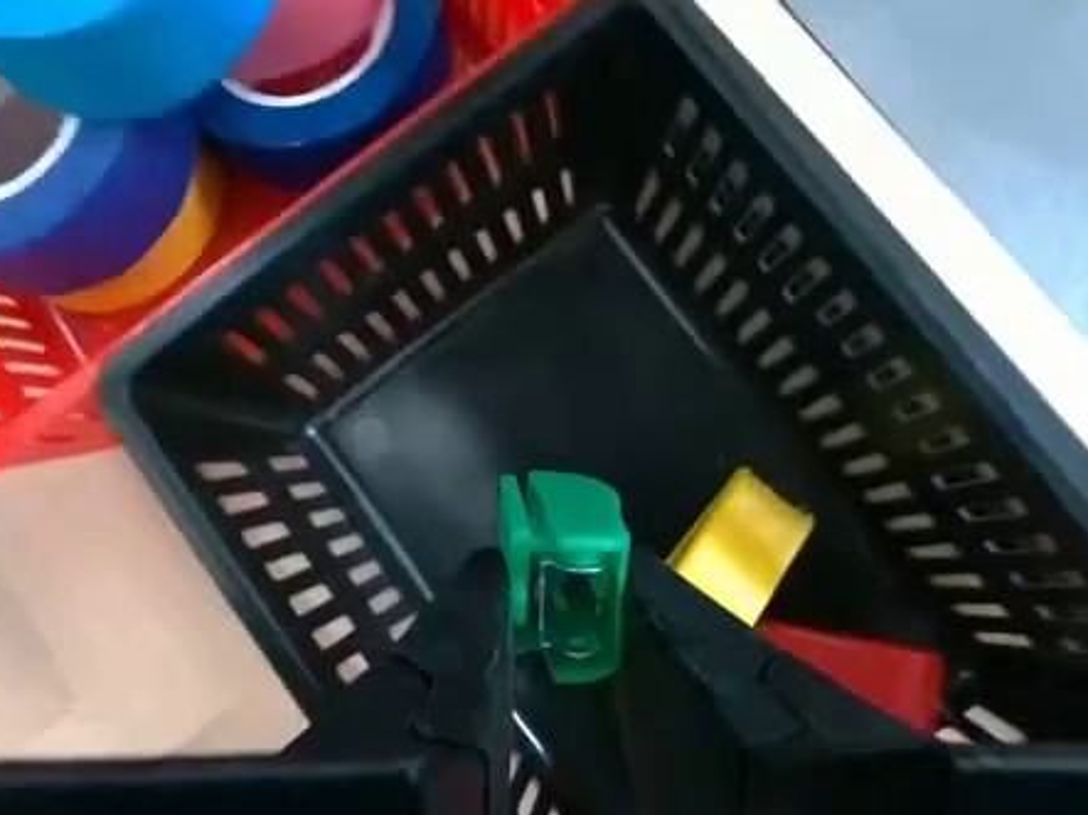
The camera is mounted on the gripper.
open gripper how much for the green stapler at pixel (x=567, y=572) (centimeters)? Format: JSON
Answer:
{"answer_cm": 1.4}
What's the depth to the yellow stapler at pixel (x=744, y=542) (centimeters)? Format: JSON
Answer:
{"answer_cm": 14.8}
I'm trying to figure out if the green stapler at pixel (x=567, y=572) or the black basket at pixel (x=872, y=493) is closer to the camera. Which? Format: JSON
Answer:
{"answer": "green stapler"}
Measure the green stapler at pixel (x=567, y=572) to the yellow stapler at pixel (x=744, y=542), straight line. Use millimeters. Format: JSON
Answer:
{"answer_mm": 69}
